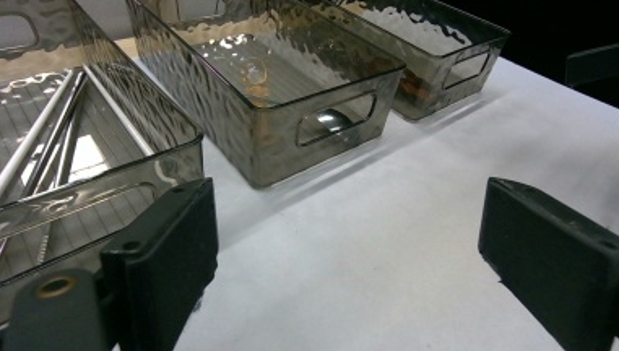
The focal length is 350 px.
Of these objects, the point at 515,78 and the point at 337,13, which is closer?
the point at 337,13

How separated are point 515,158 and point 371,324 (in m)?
0.25

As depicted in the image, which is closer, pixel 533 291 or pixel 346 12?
pixel 533 291

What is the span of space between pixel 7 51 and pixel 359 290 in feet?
1.25

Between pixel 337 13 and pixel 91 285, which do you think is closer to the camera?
pixel 91 285

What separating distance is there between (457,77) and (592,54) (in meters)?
0.13

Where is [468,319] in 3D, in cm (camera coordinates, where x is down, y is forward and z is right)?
(9.1, 21.9, 10.1)

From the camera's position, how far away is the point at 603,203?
313 millimetres

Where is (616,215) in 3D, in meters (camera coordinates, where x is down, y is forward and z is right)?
(0.036, 0.305, 0.275)

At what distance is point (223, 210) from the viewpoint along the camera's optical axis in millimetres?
260

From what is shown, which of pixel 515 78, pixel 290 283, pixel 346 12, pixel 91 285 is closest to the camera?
pixel 91 285

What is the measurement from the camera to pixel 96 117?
0.32 meters

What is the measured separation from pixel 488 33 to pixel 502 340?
354 millimetres

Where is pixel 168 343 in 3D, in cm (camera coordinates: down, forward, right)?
(3.4, 7.1, -2.8)

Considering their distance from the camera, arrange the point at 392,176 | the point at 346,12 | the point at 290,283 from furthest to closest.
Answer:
1. the point at 346,12
2. the point at 392,176
3. the point at 290,283

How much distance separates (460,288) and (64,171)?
11.72 inches

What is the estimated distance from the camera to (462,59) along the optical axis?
35.2 cm

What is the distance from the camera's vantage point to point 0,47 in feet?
1.08

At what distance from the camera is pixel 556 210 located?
2.90 inches

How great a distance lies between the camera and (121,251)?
0.06m

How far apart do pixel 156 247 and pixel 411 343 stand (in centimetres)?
18.4

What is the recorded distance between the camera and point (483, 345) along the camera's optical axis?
0.21m

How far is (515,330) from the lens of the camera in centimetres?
21.6
